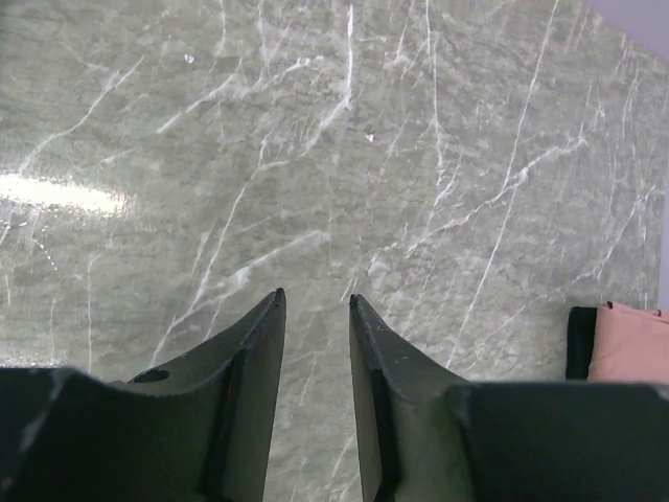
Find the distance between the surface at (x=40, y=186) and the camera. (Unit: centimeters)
Approximately 27.9cm.
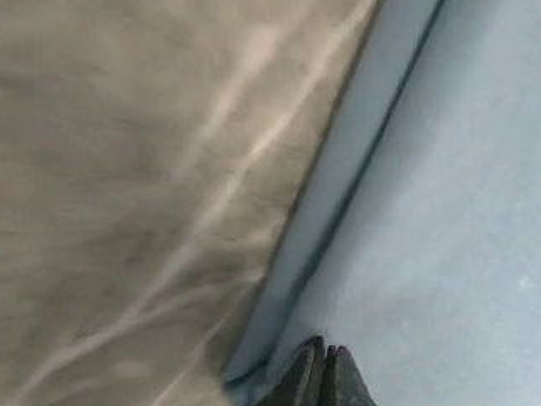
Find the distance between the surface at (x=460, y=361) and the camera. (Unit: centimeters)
Approximately 19.1cm.
